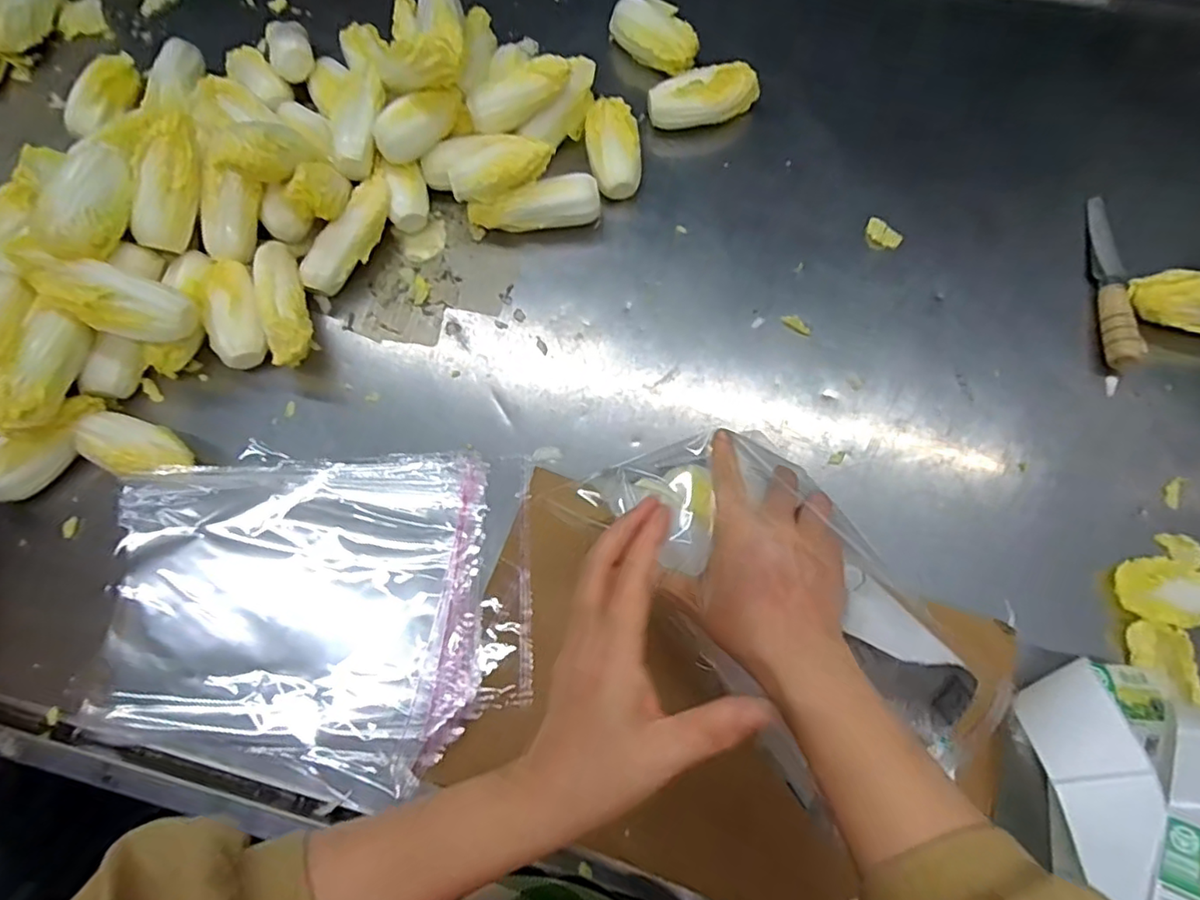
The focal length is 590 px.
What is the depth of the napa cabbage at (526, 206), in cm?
61.6
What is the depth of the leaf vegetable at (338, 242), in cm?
60.7
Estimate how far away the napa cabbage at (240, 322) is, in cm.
57.6
